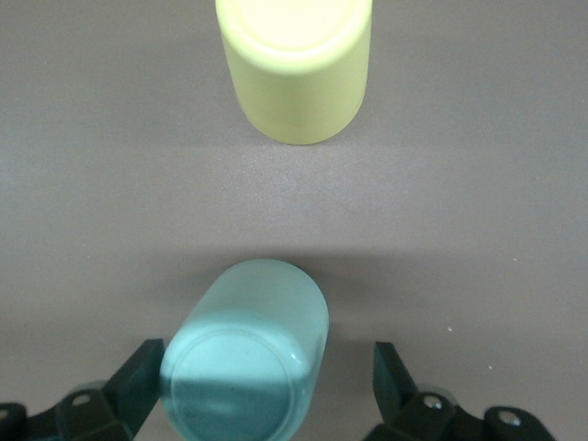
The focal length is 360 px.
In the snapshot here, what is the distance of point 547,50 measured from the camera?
20.0 centimetres

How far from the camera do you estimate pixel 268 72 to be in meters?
0.132

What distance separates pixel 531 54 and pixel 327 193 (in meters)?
0.140

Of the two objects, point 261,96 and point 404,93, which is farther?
point 404,93

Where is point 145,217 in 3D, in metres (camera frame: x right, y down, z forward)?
(-0.089, -0.003, 0.210)

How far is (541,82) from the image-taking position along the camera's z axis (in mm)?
200

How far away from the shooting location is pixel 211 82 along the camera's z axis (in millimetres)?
208

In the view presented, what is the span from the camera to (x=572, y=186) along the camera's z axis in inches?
7.87

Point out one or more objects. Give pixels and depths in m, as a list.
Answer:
- sage green cup (244, 347): 0.117 m

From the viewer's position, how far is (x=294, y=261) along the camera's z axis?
0.678 feet

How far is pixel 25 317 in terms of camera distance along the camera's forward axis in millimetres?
213

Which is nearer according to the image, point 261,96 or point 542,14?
point 261,96

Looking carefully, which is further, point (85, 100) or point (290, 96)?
point (85, 100)

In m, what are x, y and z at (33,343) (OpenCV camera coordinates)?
(-0.159, 0.073, 0.213)

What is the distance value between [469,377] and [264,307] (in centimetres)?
14.4

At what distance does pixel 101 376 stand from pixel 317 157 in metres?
0.183

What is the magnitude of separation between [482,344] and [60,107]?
285 mm

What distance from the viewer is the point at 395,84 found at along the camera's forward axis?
0.204 metres
